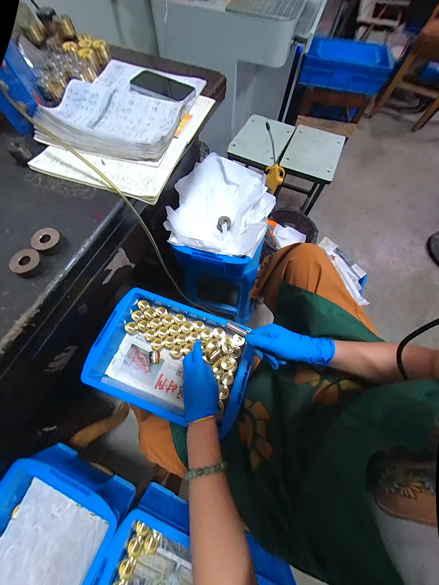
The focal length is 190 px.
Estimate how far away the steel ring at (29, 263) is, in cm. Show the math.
Edge pixels: (8, 264), (45, 264)
Actual size ≈ 5.5 cm
Apparent size = 45 - 8 = 37 px
Distance = focal length × actual size / apparent size = 190 × 5.5 / 37 = 28.2 cm
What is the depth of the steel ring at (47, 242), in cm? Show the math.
Edge pixels: (29, 243), (69, 243)
Actual size ≈ 6.2 cm
Apparent size = 69 - 29 = 40 px
Distance = focal length × actual size / apparent size = 190 × 6.2 / 40 = 29.4 cm
